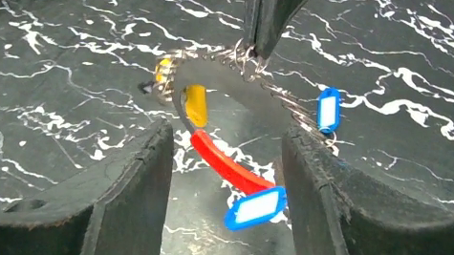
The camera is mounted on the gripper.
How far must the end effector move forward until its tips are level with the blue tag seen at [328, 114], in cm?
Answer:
Still 14.3 cm.
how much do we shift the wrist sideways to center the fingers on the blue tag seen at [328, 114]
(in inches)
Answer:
That's 3.7 in right.
